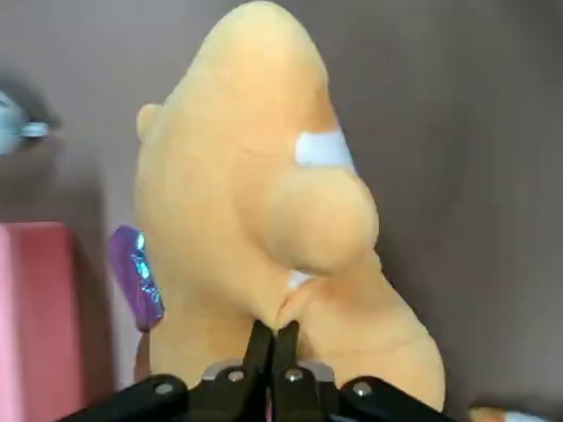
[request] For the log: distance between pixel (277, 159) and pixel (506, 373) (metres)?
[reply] About 0.400 m
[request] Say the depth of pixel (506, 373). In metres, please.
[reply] About 0.407 m
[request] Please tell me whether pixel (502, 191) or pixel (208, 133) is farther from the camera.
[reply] Pixel (502, 191)
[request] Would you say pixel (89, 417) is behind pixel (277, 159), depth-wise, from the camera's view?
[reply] No
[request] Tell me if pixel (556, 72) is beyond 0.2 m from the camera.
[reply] Yes
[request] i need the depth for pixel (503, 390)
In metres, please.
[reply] About 0.407 m
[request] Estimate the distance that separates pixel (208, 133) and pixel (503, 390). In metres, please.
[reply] About 0.422 m
